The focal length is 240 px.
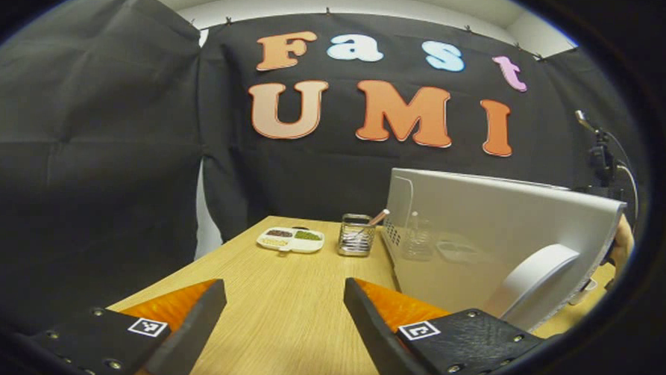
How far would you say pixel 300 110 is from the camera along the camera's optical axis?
88.8 cm

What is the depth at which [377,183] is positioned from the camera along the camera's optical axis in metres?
0.907

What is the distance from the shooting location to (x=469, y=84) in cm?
81.7

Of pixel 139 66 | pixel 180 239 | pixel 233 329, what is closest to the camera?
pixel 233 329

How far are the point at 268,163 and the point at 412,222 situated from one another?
0.670 meters

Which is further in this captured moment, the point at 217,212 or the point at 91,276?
the point at 217,212

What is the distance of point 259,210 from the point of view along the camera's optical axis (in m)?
1.012

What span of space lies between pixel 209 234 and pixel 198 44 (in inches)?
43.81

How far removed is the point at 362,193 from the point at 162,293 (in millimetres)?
778

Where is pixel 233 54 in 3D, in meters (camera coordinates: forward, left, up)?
(0.880, 0.424, 0.715)

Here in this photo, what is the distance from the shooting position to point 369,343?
0.094 meters

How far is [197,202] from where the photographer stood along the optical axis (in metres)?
0.931

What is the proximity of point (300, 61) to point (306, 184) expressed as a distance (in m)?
0.591

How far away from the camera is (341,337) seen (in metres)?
0.250

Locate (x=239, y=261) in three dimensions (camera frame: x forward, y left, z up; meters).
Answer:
(0.429, 0.183, -0.171)

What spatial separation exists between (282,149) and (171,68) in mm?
634

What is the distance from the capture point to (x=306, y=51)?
869 mm

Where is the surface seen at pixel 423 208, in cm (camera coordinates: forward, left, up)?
(37.4, -15.0, -3.7)

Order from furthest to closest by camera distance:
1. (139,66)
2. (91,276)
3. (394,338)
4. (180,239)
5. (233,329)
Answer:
(180,239) > (139,66) > (91,276) > (233,329) > (394,338)

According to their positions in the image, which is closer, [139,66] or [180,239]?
[139,66]

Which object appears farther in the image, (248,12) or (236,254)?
(248,12)

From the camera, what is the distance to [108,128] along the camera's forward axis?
1.478ft

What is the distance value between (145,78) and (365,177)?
36.93 inches
